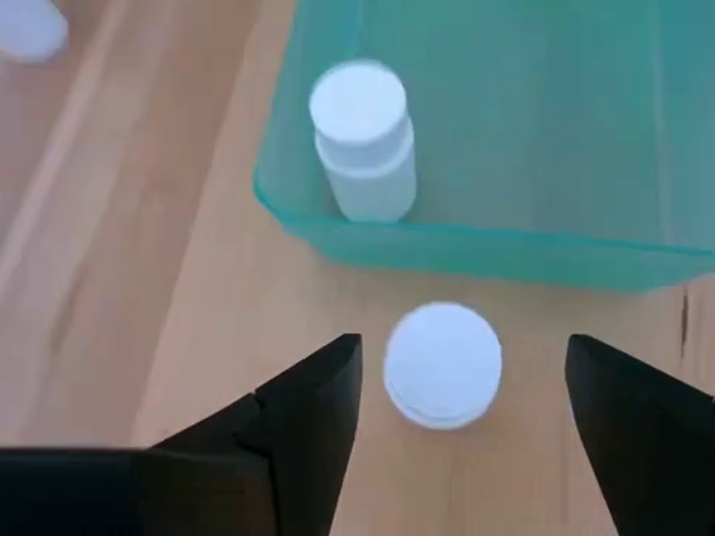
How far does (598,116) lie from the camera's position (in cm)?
24.7

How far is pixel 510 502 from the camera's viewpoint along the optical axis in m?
0.193

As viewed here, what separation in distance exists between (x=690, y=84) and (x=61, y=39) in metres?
0.355

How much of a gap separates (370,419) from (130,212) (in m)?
0.163

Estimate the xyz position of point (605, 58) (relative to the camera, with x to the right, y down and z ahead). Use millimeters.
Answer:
(140, -118, 259)

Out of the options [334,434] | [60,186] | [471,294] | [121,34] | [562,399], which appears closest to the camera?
[334,434]

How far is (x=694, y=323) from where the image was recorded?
0.206 m

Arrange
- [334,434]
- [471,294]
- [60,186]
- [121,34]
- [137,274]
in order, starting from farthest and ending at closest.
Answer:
[121,34] > [60,186] > [137,274] > [471,294] > [334,434]

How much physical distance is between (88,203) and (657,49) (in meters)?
0.323

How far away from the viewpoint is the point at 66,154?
279mm

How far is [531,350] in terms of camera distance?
0.697 feet

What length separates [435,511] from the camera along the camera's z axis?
19.6 centimetres

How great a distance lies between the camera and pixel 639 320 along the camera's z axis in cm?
21.0

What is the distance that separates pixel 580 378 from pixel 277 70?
0.822ft

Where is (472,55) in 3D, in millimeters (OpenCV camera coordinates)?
(66, -121, 270)

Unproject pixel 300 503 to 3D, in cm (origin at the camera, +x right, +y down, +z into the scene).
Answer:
(-0.8, 3.4, 7.0)

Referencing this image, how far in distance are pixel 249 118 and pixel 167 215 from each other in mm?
69

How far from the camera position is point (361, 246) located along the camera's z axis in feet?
0.670

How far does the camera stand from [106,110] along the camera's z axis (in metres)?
0.286

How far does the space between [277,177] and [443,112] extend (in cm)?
9.7

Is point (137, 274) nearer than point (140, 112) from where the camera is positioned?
Yes

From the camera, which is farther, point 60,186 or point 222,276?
point 60,186

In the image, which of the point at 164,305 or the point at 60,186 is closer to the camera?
the point at 164,305
